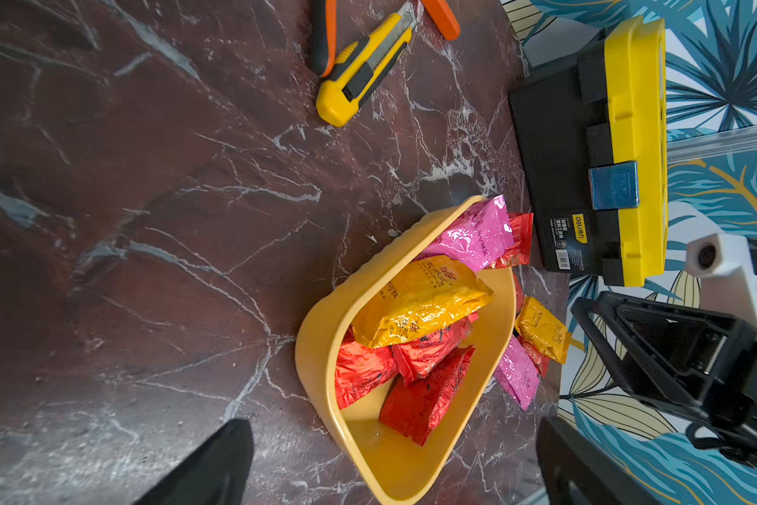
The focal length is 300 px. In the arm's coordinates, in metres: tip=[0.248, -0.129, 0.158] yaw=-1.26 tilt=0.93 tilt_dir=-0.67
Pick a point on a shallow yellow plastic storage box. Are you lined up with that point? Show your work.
Shallow yellow plastic storage box: at (399, 467)
Going straight down, the gripper lands at: (224, 344)
Gap right in the image ≈ 0.113 m
Gap up in the image ≈ -0.108 m
Image right, in the arm's axes = (cos(yaw), sin(yaw)) = (cos(-1.26), sin(-1.26)) = (0.306, -0.952)
Image up, in the arm's axes = (-sin(yaw), cos(yaw)) = (0.952, 0.306)
Move = gap right × image right + gap up × image up = 0.113 × (0.306, -0.952) + (-0.108) × (0.952, 0.306) = (-0.068, -0.141) m
New position = tip + move = (0.248, -0.129) + (-0.068, -0.141) = (0.180, -0.270) m
Distance to move = √((-0.068)² + (-0.141)²) = 0.157 m
Lined up (within 0.02 m)? 0.157 ≥ 0.02, so no
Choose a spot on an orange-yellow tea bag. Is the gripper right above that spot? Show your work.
Orange-yellow tea bag: at (435, 290)
Going straight down, the gripper lands at: (224, 344)
Gap right in the image ≈ 0.119 m
Gap up in the image ≈ 0.028 m
Image right, in the arm's axes = (cos(yaw), sin(yaw)) = (cos(-1.26), sin(-1.26)) = (0.306, -0.952)
Image up, in the arm's axes = (-sin(yaw), cos(yaw)) = (0.952, 0.306)
Move = gap right × image right + gap up × image up = 0.119 × (0.306, -0.952) + 0.028 × (0.952, 0.306) = (0.063, -0.105) m
New position = tip + move = (0.248, -0.129) + (0.063, -0.105) = (0.311, -0.234) m
Distance to move = √(0.063² + (-0.105)²) = 0.122 m
Lined up (within 0.02 m)? 0.122 ≥ 0.02, so no
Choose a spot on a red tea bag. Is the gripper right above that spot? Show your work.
Red tea bag: at (417, 403)
Going straight down, the gripper lands at: (224, 344)
Gap right in the image ≈ 0.142 m
Gap up in the image ≈ -0.070 m
Image right, in the arm's axes = (cos(yaw), sin(yaw)) = (cos(-1.26), sin(-1.26)) = (0.306, -0.952)
Image up, in the arm's axes = (-sin(yaw), cos(yaw)) = (0.952, 0.306)
Move = gap right × image right + gap up × image up = 0.142 × (0.306, -0.952) + (-0.070) × (0.952, 0.306) = (-0.023, -0.157) m
New position = tip + move = (0.248, -0.129) + (-0.023, -0.157) = (0.225, -0.286) m
Distance to move = √((-0.023)² + (-0.157)²) = 0.159 m
Lined up (within 0.02 m)? 0.159 ≥ 0.02, so no
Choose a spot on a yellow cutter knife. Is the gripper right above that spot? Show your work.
Yellow cutter knife: at (366, 60)
Going straight down, the gripper lands at: (224, 344)
Gap right in the image ≈ 0.099 m
Gap up in the image ≈ 0.203 m
Image right, in the arm's axes = (cos(yaw), sin(yaw)) = (cos(-1.26), sin(-1.26)) = (0.306, -0.952)
Image up, in the arm's axes = (-sin(yaw), cos(yaw)) = (0.952, 0.306)
Move = gap right × image right + gap up × image up = 0.099 × (0.306, -0.952) + 0.203 × (0.952, 0.306) = (0.224, -0.032) m
New position = tip + move = (0.248, -0.129) + (0.224, -0.032) = (0.472, -0.161) m
Distance to move = √(0.224² + (-0.032)²) = 0.226 m
Lined up (within 0.02 m)? 0.226 ≥ 0.02, so no
